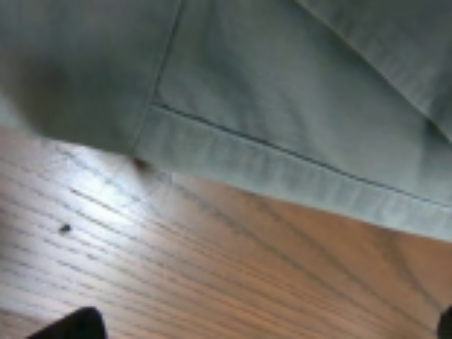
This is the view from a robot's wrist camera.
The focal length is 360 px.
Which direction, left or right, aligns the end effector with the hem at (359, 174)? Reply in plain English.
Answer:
Right!
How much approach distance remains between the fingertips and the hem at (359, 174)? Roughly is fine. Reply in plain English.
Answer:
5 cm forward.
